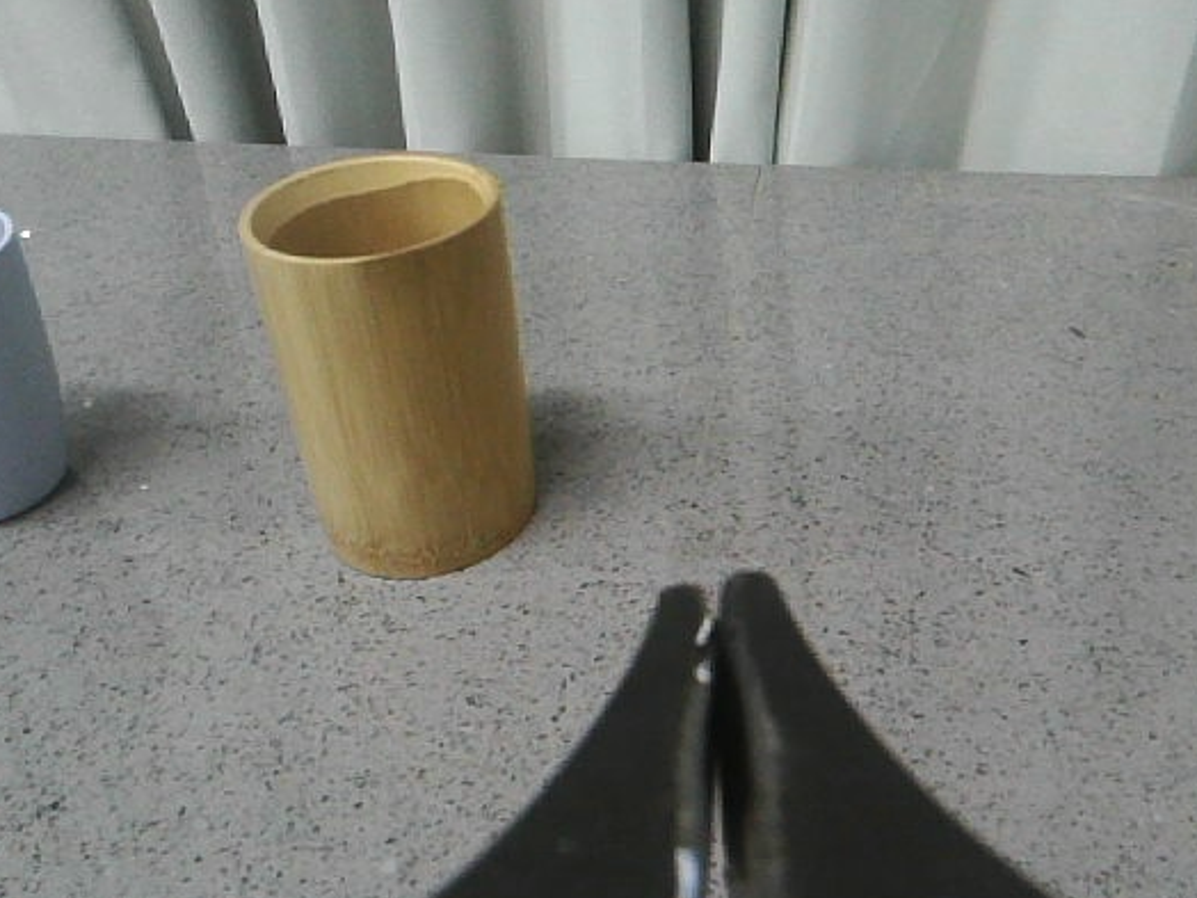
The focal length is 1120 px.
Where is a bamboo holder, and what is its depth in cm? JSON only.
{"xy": [400, 396], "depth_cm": 35.5}
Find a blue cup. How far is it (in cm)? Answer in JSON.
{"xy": [23, 396], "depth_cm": 41.1}
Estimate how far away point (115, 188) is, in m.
0.683
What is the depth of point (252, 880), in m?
0.304
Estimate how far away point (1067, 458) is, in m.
0.454
